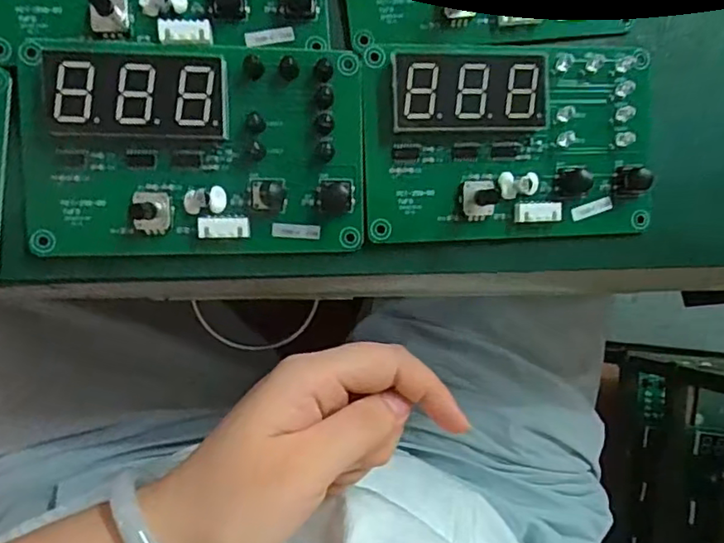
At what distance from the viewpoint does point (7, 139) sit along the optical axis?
22.5 cm

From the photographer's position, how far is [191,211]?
0.232 metres

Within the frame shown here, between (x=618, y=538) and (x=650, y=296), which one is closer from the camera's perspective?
(x=618, y=538)

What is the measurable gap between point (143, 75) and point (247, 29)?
43mm

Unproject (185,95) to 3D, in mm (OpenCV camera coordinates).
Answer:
(-63, -63, 220)

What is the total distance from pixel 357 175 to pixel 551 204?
7.9 cm

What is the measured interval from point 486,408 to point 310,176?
245mm

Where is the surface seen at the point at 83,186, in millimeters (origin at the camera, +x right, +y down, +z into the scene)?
(-101, -31, 228)

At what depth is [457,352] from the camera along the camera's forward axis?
0.432 m

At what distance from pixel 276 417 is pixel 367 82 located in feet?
0.437

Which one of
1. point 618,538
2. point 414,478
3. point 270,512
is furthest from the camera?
point 618,538

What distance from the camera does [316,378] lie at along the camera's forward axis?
0.240 metres

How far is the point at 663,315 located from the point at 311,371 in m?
1.028

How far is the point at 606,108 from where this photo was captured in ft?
0.800

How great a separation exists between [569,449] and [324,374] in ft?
0.864

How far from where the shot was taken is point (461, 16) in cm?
23.7

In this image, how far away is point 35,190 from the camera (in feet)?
0.748

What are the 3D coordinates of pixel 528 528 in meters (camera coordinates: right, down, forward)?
(0.112, 0.173, 0.398)

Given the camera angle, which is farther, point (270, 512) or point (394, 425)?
point (394, 425)

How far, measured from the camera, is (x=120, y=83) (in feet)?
0.714

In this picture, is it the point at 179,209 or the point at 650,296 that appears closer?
the point at 179,209

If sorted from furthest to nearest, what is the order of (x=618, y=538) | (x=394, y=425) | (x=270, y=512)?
1. (x=618, y=538)
2. (x=394, y=425)
3. (x=270, y=512)

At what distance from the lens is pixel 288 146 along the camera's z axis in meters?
0.233
